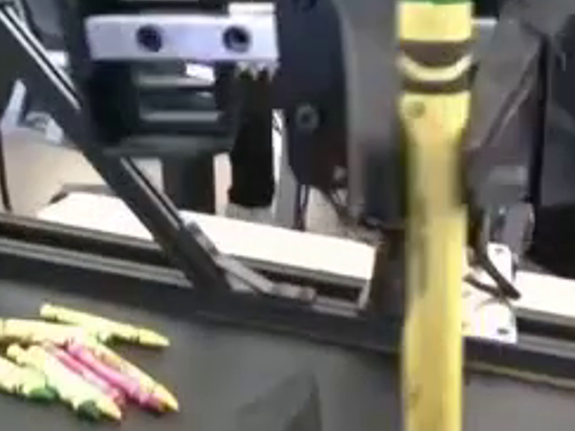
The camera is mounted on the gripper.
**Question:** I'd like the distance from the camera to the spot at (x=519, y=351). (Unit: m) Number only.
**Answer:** 0.526

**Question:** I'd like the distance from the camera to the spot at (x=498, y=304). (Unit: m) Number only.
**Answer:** 0.574

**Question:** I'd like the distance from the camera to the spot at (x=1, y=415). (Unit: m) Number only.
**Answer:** 0.451

